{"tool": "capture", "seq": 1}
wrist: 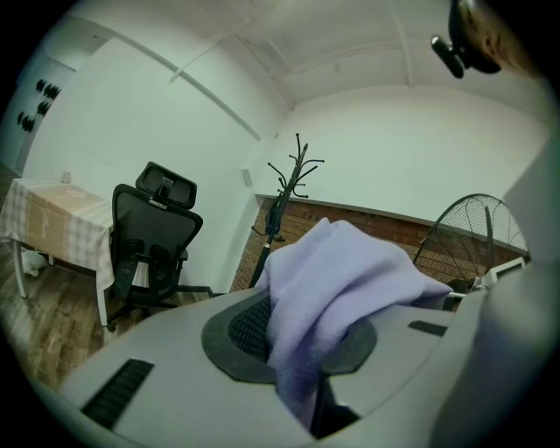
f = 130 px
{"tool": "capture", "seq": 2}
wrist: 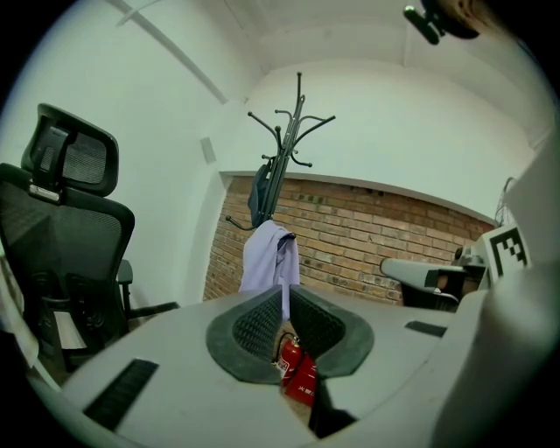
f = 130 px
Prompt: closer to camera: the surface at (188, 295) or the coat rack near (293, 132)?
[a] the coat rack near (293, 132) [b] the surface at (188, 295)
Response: [a]

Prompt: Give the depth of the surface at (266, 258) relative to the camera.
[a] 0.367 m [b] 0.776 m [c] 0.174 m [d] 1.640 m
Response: [a]

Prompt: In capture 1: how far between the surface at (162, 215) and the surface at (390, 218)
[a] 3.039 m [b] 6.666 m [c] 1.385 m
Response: [c]

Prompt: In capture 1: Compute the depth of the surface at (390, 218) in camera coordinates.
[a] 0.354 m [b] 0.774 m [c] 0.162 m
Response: [b]

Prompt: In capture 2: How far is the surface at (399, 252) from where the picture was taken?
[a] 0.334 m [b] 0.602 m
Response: [b]

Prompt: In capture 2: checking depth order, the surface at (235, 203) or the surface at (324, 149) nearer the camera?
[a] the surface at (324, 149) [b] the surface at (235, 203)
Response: [a]

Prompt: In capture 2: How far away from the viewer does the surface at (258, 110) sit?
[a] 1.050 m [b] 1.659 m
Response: [a]

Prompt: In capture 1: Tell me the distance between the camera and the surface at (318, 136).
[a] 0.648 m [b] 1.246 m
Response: [b]

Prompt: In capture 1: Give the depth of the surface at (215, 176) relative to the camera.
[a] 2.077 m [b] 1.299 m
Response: [b]

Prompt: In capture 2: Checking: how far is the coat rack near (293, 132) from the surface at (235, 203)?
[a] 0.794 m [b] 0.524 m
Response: [a]

